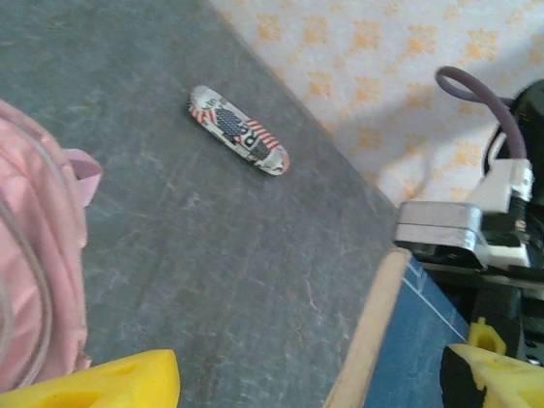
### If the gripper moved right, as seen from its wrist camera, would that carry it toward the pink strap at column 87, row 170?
no

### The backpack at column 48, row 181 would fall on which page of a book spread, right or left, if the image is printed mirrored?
right

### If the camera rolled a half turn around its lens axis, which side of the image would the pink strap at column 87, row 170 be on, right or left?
right

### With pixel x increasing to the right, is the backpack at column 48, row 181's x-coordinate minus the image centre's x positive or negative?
negative

